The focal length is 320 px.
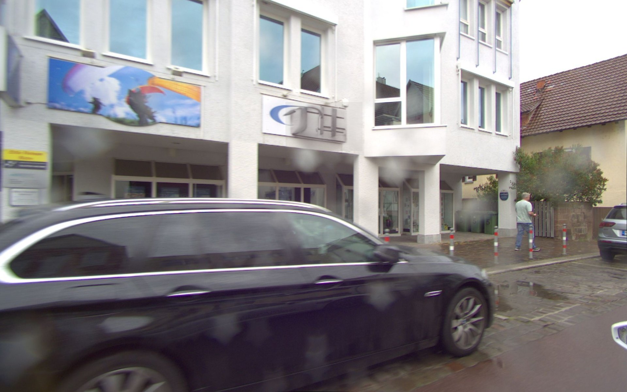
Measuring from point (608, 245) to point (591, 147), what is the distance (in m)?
14.0

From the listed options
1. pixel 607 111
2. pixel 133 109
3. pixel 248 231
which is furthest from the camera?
pixel 607 111

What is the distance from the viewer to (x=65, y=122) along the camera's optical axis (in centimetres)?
677

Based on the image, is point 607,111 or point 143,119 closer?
point 143,119

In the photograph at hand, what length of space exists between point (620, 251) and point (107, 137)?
16.3m

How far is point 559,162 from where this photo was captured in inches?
530

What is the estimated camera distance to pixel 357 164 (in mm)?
10143

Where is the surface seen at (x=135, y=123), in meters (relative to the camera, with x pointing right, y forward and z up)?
(-4.00, 7.12, 1.60)

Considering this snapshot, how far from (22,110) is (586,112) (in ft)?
84.8

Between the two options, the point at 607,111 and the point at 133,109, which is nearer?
the point at 133,109

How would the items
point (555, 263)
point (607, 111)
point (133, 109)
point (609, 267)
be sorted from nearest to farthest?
point (133, 109) < point (555, 263) < point (609, 267) < point (607, 111)

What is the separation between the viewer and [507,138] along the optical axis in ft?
48.3

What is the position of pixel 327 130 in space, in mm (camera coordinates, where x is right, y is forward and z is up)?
(349, 9428, 1914)

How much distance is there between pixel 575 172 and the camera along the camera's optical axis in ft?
43.4

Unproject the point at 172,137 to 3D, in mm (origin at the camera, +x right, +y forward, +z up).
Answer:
(-3684, 8246, 1511)

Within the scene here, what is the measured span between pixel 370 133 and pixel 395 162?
5.02 ft

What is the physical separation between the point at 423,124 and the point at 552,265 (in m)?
4.88

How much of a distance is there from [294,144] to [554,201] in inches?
479

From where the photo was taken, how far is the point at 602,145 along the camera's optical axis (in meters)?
19.0

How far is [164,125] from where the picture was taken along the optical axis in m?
7.42

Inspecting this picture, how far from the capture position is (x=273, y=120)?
28.0 feet

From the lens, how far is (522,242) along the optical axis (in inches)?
403
